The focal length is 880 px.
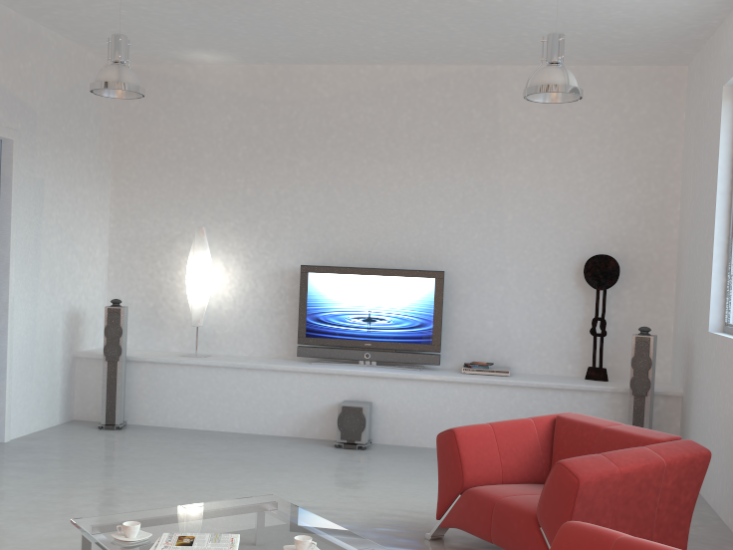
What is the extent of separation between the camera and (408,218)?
27.6 feet

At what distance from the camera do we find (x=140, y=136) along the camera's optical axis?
8.89 m

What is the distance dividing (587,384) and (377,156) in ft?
9.43

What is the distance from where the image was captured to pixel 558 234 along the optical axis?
26.9 feet

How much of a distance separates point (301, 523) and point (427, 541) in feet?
3.49

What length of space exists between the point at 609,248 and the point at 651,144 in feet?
3.29

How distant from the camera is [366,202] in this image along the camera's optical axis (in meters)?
8.49

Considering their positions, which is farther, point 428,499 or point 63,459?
point 63,459

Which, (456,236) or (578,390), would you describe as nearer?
(578,390)

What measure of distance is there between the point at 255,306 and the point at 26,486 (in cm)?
327

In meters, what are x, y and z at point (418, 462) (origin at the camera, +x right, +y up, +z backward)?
(0.42, -1.53, -7.13)

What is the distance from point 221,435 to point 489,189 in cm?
335

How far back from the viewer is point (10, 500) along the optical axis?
5.47m

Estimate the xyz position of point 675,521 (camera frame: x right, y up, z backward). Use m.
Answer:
(1.56, -1.24, -4.43)

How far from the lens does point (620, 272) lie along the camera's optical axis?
26.6 ft

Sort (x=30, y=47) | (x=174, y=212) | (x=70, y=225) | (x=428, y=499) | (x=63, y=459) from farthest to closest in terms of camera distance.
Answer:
(x=174, y=212), (x=70, y=225), (x=30, y=47), (x=63, y=459), (x=428, y=499)

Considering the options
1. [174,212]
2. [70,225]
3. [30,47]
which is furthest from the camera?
[174,212]

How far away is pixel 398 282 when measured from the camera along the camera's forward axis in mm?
8197

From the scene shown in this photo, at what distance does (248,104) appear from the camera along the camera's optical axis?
8.70 meters

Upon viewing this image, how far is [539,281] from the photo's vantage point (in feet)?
27.0

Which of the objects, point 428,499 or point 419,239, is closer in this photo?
point 428,499

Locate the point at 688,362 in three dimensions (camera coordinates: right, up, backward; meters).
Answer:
(2.63, -0.71, -7.22)

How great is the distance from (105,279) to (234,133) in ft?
6.47
